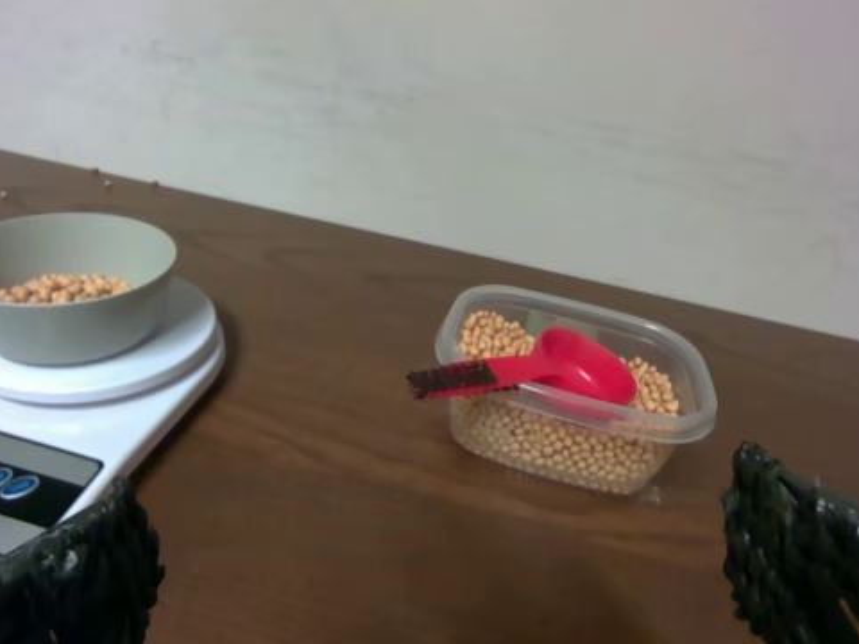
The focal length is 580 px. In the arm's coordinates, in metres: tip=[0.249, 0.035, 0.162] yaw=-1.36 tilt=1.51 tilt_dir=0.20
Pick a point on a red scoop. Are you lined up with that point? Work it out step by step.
Red scoop: pixel (573, 365)
Spot straight below the gripper: below the image
Offset right in the image ~ 0.099 m
Offset up in the image ~ 0.208 m
Image right, in the arm's axes = (cos(yaw), sin(yaw)) = (cos(-1.36), sin(-1.36)) = (0.209, -0.978)
Image up, in the arm's axes = (-sin(yaw), cos(yaw)) = (0.978, 0.209)
Move = offset right * image right + offset up * image up = 0.099 * (0.209, -0.978) + 0.208 * (0.978, 0.209) = (0.224, -0.053) m
Target = tip + move = (0.249, 0.035) + (0.224, -0.053) = (0.473, -0.018) m
Distance to move = sqrt(0.224**2 + (-0.053)**2) = 0.230 m
Lined up (within 0.02 m)? 0.230 >= 0.02, so no
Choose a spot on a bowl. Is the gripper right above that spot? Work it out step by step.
Bowl: pixel (20, 249)
Spot straight below the gripper: below the image
Offset right in the image ~ -0.238 m
Offset up in the image ~ 0.265 m
Image right, in the arm's axes = (cos(yaw), sin(yaw)) = (cos(-1.36), sin(-1.36)) = (0.209, -0.978)
Image up, in the arm's axes = (-sin(yaw), cos(yaw)) = (0.978, 0.209)
Move = offset right * image right + offset up * image up = -0.238 * (0.209, -0.978) + 0.265 * (0.978, 0.209) = (0.209, 0.288) m
Target = tip + move = (0.249, 0.035) + (0.209, 0.288) = (0.458, 0.323) m
Distance to move = sqrt(0.209**2 + 0.288**2) = 0.356 m
Lined up (within 0.02 m)? 0.356 >= 0.02, so no
